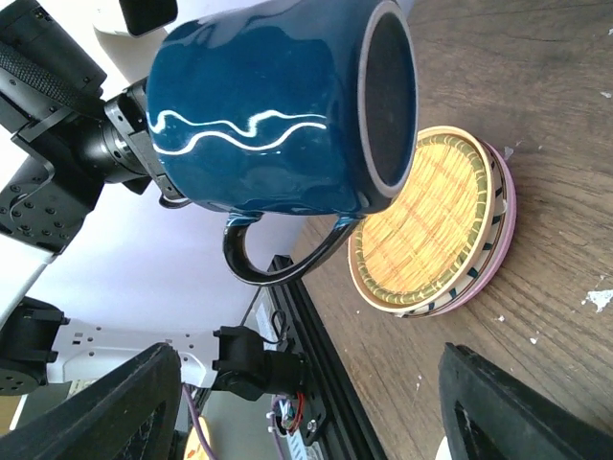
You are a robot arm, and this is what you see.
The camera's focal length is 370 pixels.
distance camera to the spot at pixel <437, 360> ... 37.4 cm
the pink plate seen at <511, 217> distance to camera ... 31.4 cm
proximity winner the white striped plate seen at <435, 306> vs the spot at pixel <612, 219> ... the spot at pixel <612, 219>
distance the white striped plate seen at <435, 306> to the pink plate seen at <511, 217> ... 10.0 cm
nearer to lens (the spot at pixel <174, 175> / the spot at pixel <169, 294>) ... the spot at pixel <174, 175>
